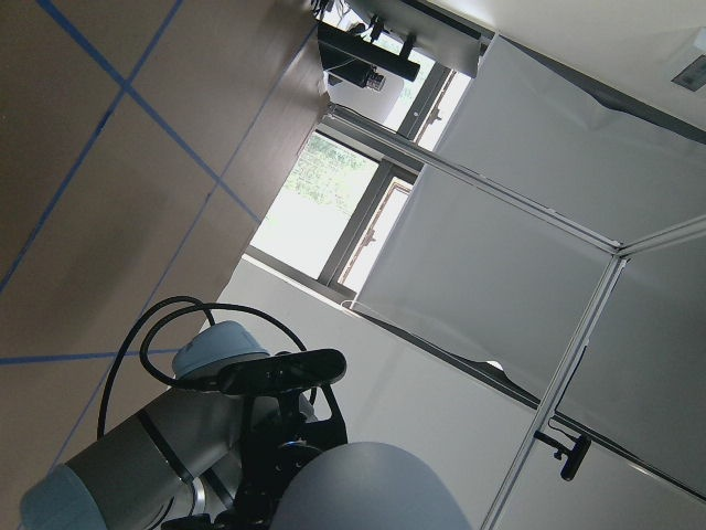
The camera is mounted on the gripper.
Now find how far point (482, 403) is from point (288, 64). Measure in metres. about 1.89 m
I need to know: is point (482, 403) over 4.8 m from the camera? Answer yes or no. no
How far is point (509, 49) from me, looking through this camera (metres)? about 2.77 m
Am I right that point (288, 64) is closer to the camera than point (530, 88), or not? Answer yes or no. yes
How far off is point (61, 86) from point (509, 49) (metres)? about 2.69 m
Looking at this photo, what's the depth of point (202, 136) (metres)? about 0.90 m
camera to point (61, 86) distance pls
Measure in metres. about 0.56 m
